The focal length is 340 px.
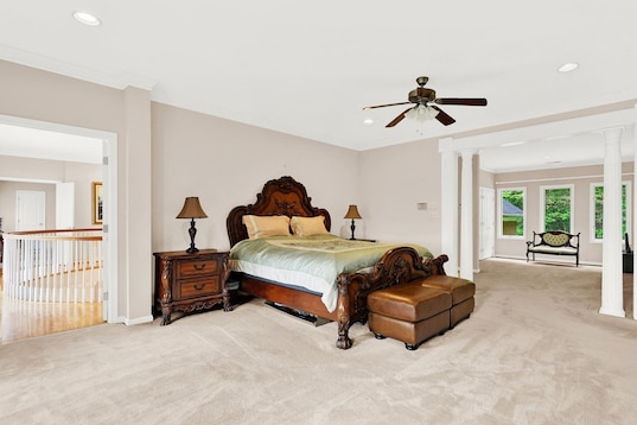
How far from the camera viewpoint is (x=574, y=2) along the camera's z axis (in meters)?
2.26

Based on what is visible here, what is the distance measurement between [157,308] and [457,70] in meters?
4.18

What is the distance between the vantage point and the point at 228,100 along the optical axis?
4.44 meters

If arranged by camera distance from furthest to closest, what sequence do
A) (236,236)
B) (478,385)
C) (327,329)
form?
(236,236) > (327,329) > (478,385)

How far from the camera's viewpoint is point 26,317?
3.95 metres

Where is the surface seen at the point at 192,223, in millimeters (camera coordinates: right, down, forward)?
(-1546, 144, 4240)

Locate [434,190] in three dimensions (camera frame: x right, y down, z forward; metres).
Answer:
(1.98, -0.37, 5.62)

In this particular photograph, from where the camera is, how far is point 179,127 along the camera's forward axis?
4434 mm

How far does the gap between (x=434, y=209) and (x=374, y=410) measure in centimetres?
420

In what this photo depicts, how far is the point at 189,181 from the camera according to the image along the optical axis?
453cm

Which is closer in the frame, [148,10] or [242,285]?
[148,10]

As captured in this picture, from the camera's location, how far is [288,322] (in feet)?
12.2

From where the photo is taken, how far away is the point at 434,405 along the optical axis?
201cm

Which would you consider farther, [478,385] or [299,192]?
[299,192]

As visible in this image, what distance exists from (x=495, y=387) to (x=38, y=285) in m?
6.00

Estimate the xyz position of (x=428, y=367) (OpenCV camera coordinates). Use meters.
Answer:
(0.85, 1.20, 2.53)

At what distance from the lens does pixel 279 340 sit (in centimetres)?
318

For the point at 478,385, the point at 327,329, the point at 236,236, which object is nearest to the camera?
the point at 478,385

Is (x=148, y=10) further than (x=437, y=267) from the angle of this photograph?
No

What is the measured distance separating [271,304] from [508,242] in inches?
320

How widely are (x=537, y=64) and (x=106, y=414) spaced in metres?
4.42

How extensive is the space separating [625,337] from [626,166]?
6.62 meters

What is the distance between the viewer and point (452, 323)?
10.9 ft
